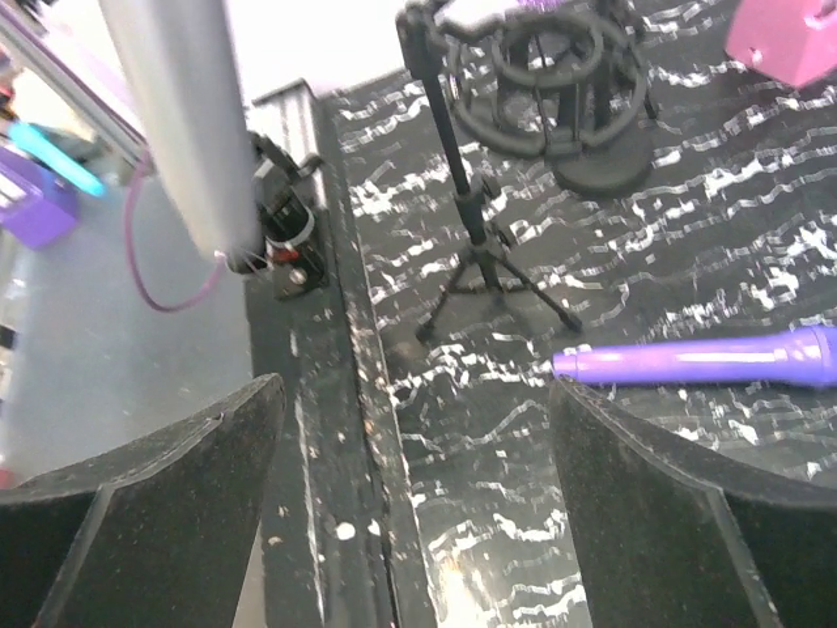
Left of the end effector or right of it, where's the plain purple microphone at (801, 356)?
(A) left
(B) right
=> B
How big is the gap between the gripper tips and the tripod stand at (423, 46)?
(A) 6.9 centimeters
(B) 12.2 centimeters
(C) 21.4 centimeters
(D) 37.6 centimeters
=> C
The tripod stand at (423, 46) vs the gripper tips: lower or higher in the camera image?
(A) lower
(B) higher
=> B
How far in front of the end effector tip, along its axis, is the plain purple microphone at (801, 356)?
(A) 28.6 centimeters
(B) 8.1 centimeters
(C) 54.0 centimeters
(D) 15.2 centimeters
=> D
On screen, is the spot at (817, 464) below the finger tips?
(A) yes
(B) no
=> A
